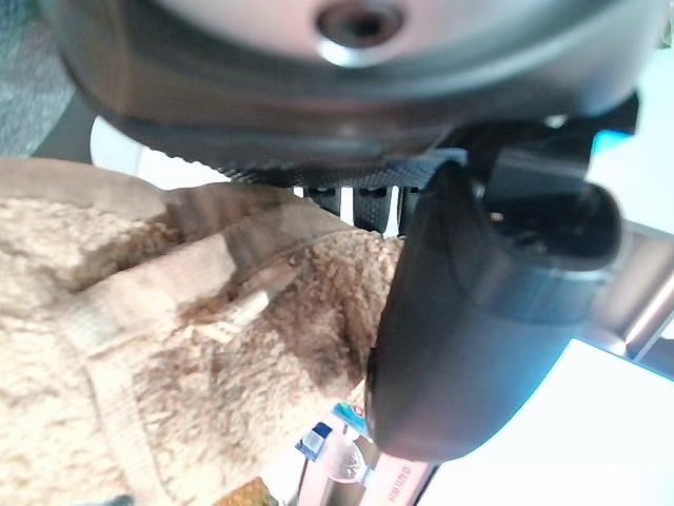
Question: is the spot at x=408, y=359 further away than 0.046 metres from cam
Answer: yes

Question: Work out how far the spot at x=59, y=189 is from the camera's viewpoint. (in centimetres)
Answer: 9.5 centimetres

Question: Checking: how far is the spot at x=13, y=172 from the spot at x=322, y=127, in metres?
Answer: 0.099 metres

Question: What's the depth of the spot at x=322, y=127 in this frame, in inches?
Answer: 2.2 inches

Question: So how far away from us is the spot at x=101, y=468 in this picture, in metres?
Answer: 0.088 metres

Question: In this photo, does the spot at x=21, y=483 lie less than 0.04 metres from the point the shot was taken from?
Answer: no

